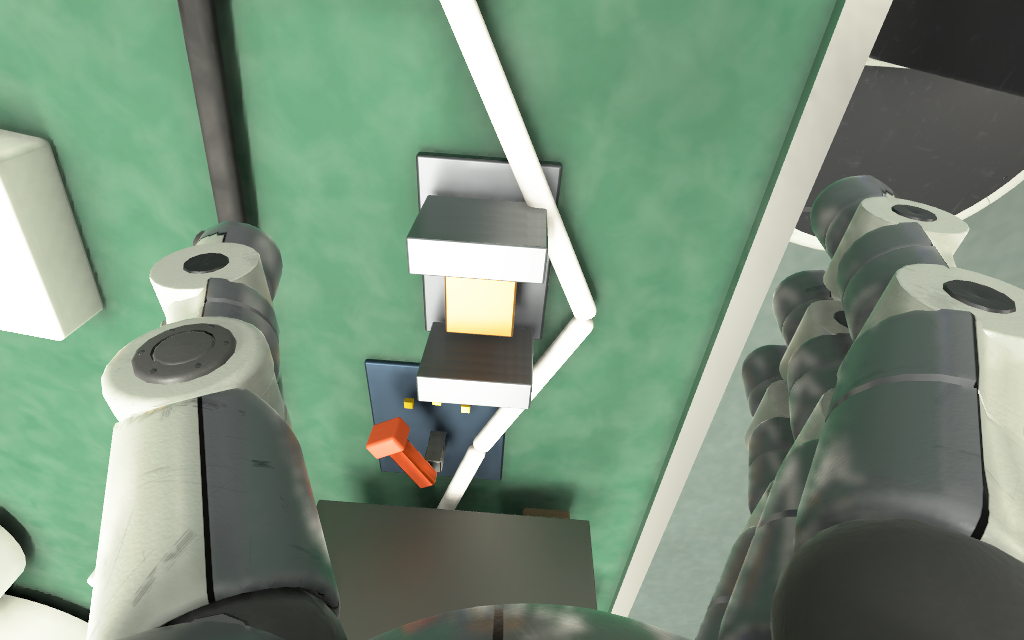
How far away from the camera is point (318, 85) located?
14.89 inches

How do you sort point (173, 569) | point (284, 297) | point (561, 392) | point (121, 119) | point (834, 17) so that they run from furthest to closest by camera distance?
point (561, 392), point (284, 297), point (121, 119), point (834, 17), point (173, 569)

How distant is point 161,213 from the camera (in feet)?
1.47

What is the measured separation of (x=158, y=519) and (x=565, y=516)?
0.60 m

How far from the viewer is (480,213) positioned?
1.248 feet

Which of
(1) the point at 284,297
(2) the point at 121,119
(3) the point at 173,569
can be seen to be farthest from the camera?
(1) the point at 284,297

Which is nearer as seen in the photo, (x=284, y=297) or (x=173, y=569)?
(x=173, y=569)

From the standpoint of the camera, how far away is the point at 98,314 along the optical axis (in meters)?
0.52

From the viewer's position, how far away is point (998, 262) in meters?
1.23

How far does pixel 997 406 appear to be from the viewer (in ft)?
0.20

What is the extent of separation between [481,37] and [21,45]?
356mm

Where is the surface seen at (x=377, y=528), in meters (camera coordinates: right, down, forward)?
(-0.156, 0.242, 0.566)

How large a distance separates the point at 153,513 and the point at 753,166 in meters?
0.44

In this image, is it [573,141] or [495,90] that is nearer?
[495,90]

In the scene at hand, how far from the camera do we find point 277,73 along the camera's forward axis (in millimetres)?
375

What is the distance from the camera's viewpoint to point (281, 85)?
0.38 metres

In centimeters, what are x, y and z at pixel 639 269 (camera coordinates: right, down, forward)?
(12.0, -4.7, 45.8)

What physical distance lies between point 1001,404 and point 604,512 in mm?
675

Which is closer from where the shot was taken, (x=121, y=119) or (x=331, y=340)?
(x=121, y=119)

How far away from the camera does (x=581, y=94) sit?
1.224 ft

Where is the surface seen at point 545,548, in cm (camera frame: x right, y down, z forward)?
(3.8, 26.2, 55.9)

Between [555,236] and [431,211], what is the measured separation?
0.344 ft

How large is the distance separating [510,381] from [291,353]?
0.27 metres
